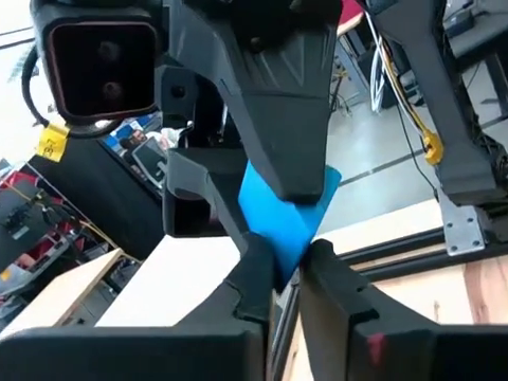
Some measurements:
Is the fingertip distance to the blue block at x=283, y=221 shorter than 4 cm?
Yes.

